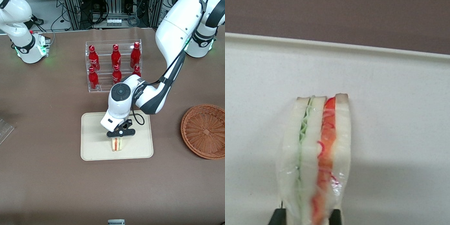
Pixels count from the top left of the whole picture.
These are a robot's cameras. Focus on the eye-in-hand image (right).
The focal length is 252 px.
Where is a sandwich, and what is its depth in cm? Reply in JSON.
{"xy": [315, 158], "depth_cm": 15.0}
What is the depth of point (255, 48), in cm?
21.7
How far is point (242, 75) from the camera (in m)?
0.22
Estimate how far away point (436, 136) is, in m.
0.23
